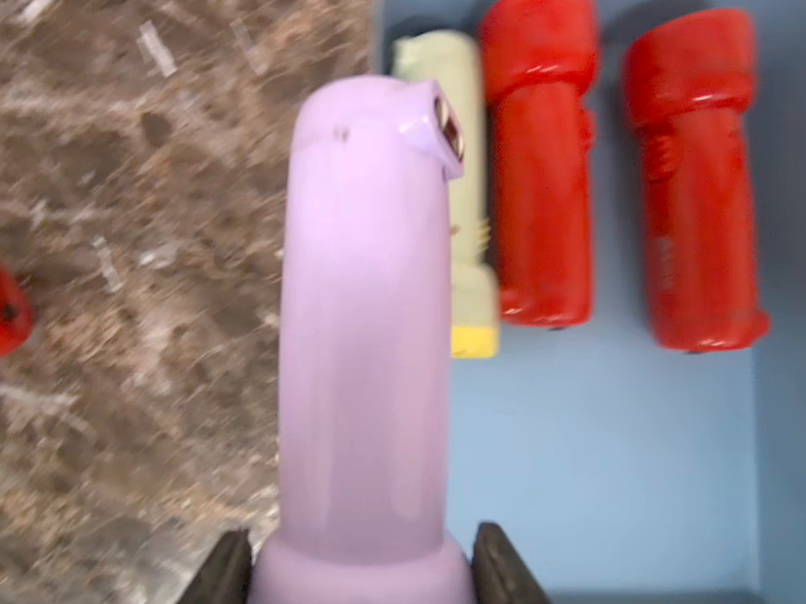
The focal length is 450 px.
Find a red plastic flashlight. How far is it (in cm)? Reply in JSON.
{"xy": [539, 33], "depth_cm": 17.0}
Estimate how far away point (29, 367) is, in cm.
20.1
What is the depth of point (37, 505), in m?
0.20
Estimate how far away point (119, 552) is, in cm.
19.7
